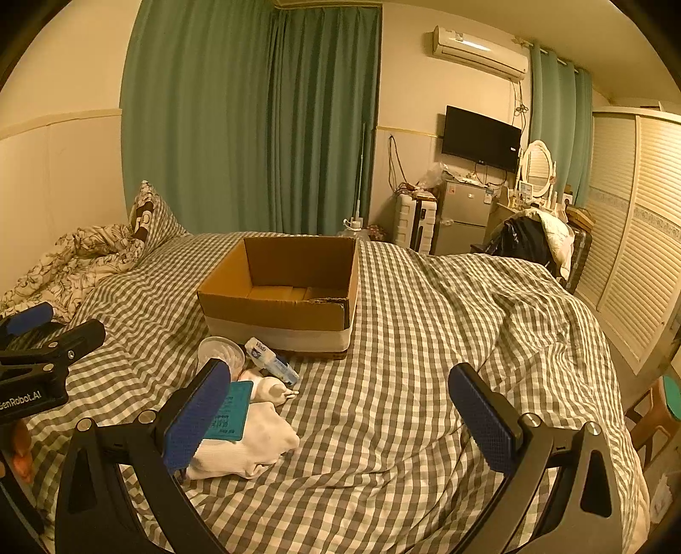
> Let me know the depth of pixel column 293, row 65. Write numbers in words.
one hundred sixty-seven centimetres
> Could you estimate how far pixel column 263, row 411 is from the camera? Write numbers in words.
twenty-four centimetres
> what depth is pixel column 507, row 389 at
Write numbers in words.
twenty-nine centimetres
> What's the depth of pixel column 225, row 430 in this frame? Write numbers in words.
twenty-one centimetres
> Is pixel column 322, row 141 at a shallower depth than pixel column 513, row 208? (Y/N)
N
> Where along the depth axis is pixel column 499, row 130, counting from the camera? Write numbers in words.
one hundred sixty-two centimetres
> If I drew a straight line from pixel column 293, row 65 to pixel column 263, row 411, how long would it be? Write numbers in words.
two hundred fifty-three centimetres
